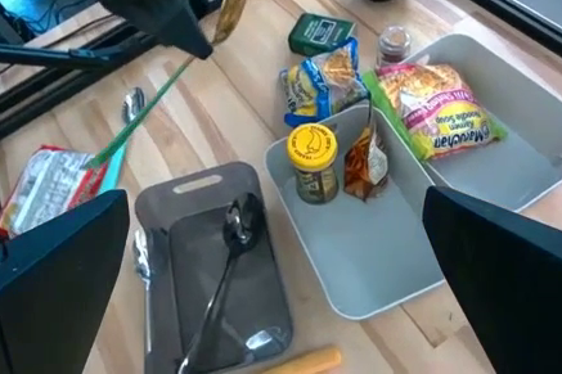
> In this wrist-cam shot, is the spoon @ (238, 231) on the left or the right side of the fingers?
left
> In this wrist-cam shot, is the orange packet @ (364, 163) on the left or the right side of the fingers?
right
> Can you tell how far the spoon @ (238, 231) is from the camera (cm)? Leave out the unit.
47.3
